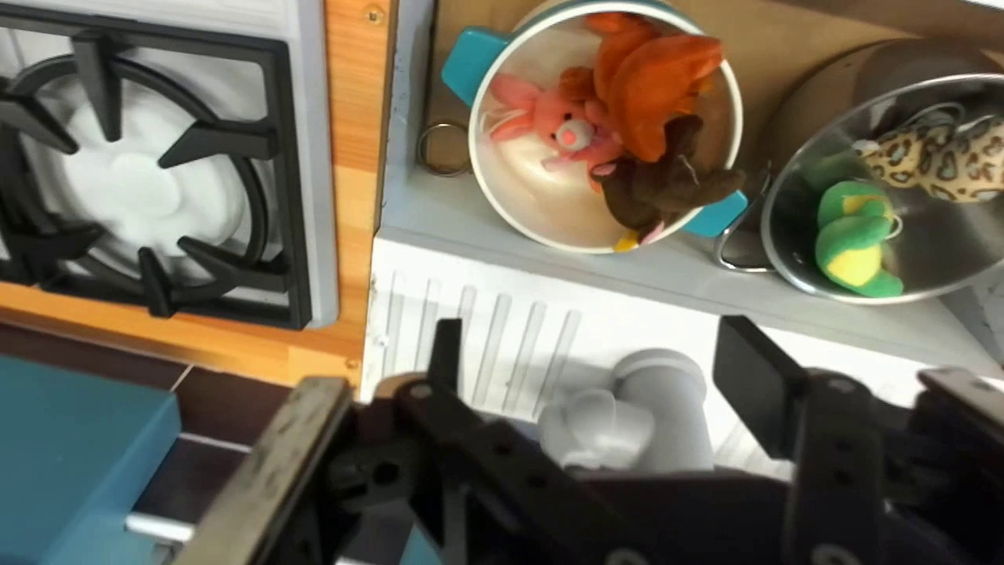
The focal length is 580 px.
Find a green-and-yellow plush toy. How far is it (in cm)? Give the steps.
Location: (856, 218)
Endpoints: (852, 181), (861, 294)
Apparent size = sqrt((861 - 852)^2 + (294 - 181)^2) = 113 px
Actual size ≈ 6.1 cm
Distance = focal length * actual size / apparent size = 580 * 6.1 / 113 = 31.3 cm
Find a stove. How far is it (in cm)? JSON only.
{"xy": [169, 206], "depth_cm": 26.3}
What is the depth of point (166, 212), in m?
0.265
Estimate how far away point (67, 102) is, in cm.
24.0
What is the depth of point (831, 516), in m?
0.075
